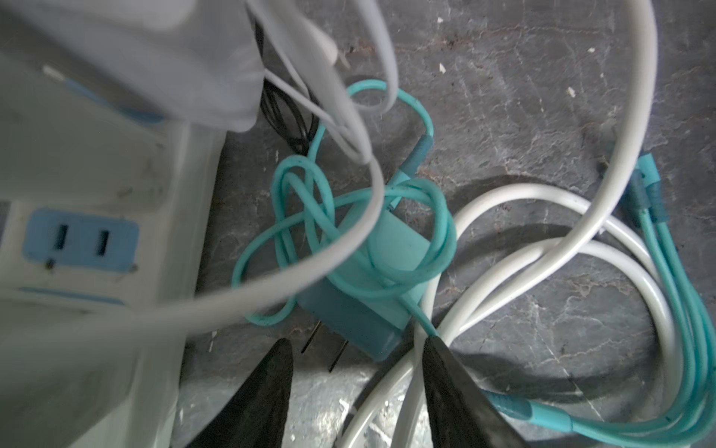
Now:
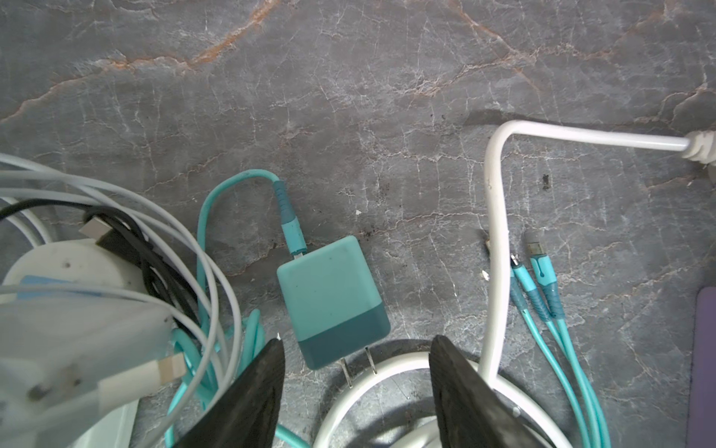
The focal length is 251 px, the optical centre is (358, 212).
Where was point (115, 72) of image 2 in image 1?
out of view
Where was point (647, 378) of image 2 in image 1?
out of view
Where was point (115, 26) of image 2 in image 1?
out of view
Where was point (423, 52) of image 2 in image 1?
out of view
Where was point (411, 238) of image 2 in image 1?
[497, 49]
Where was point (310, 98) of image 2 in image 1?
out of view
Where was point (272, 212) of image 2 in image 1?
[349, 11]
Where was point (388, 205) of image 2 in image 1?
[473, 13]
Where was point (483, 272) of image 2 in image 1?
[570, 89]
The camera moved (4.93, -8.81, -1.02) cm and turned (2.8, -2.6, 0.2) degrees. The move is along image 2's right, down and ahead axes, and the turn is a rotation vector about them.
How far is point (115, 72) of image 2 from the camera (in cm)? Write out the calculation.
Same point in image 1: out of view, so can't triangulate
Depth ≈ 14.6 cm
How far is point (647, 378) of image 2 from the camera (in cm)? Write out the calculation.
Same point in image 1: out of view, so can't triangulate
Depth ≈ 14.0 cm
